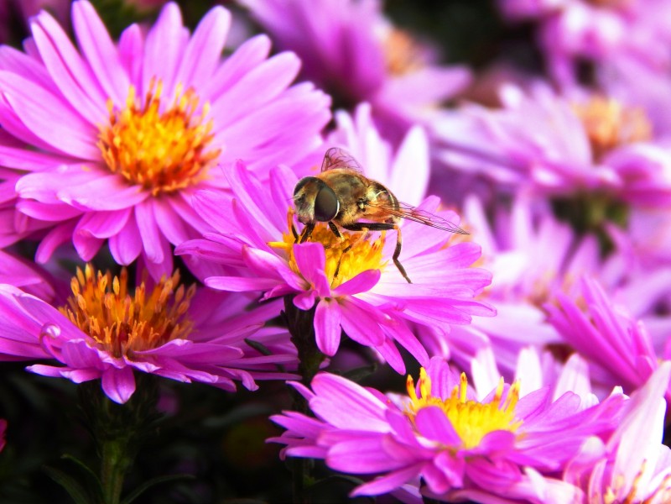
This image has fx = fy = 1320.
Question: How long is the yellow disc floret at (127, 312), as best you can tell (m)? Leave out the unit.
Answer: 0.012

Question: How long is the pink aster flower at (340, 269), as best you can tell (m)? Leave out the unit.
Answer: 0.029

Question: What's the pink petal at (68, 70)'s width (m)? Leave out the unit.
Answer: 0.004

